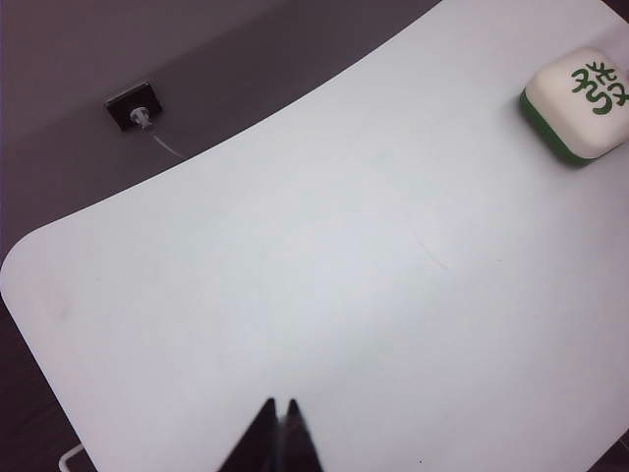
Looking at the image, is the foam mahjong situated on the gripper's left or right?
Right
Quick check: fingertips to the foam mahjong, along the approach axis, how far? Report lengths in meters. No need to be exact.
Roughly 0.37 m
